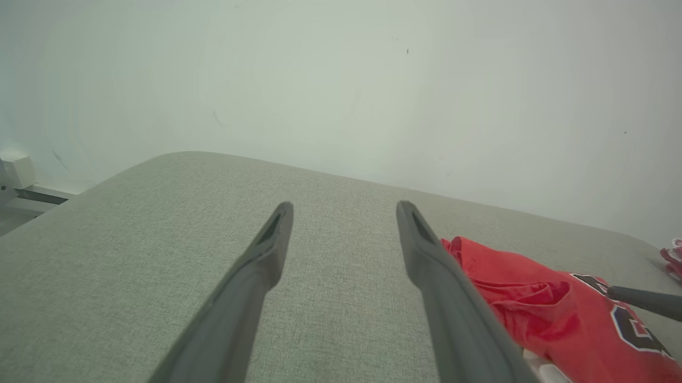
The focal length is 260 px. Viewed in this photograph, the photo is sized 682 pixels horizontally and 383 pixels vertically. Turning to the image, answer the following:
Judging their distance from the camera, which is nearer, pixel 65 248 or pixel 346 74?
pixel 65 248

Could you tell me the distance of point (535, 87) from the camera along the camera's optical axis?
0.543 metres

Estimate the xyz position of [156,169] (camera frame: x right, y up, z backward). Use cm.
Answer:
(-28.8, 5.2, -38.8)

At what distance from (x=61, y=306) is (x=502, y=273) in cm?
38.1

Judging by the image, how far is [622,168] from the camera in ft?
2.010

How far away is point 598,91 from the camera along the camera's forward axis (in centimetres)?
53.9

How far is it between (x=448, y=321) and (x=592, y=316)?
26.3 centimetres

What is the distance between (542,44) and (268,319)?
2.294ft

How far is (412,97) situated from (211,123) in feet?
1.528

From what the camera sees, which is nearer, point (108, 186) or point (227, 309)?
point (227, 309)

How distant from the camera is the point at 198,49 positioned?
0.525 metres

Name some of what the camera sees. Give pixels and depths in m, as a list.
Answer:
- garment [532,297]: 0.230 m

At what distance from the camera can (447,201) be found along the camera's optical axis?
47.5 centimetres

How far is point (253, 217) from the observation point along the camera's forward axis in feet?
1.010

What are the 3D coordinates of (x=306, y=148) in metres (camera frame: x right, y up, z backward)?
(-0.088, 0.135, -0.622)

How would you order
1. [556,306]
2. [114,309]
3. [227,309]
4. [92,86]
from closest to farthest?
[227,309] → [114,309] → [556,306] → [92,86]

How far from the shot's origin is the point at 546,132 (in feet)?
1.921

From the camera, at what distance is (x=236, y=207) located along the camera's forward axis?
0.321m
